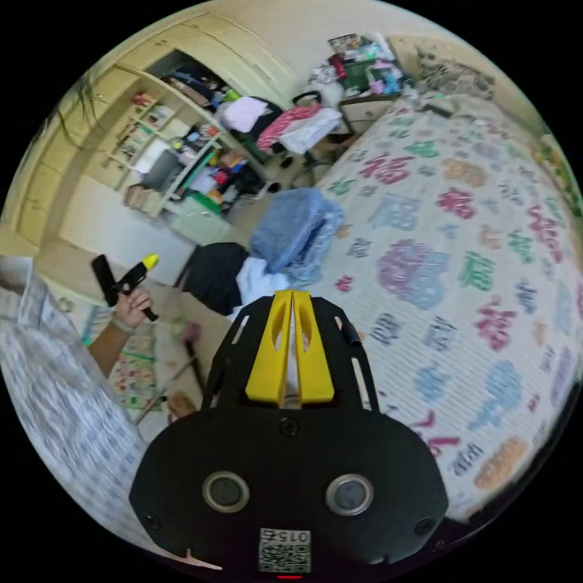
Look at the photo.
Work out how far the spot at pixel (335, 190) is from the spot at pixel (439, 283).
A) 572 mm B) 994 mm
A) 572 mm

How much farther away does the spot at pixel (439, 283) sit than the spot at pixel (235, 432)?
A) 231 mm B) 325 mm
B) 325 mm

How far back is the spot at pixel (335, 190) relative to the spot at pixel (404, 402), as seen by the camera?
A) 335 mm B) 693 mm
A) 335 mm

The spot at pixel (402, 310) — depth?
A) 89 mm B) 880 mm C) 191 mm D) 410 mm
D) 410 mm

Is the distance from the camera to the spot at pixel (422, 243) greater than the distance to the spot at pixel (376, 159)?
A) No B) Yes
A) No

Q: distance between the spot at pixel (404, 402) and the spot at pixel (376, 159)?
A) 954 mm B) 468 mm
A) 954 mm

